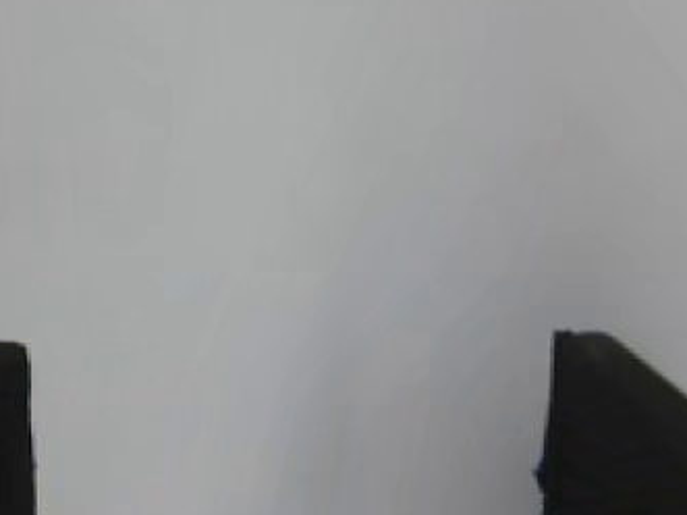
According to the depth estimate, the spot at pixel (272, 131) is 39.5 centimeters from the camera.
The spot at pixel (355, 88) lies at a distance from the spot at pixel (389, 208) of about 5.4 centimeters.
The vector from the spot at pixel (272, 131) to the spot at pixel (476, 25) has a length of 9.5 centimeters.
